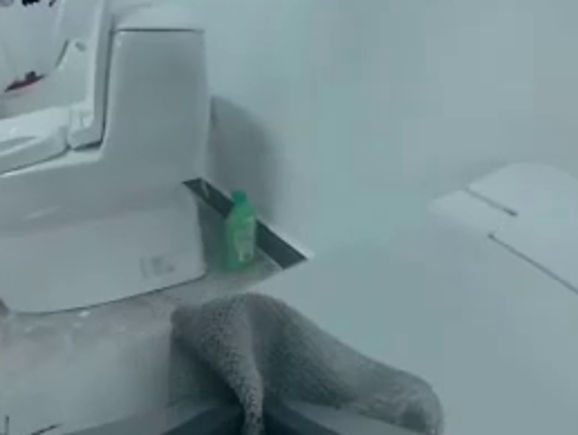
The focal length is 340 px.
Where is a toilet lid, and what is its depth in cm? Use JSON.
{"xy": [10, 144], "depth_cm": 58.9}
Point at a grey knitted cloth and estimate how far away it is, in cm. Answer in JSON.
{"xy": [294, 355], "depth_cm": 11.0}
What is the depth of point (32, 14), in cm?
167.4
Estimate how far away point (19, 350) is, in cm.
69.8
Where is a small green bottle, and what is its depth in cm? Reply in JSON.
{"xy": [243, 216], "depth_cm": 89.7}
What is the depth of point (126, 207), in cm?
75.2
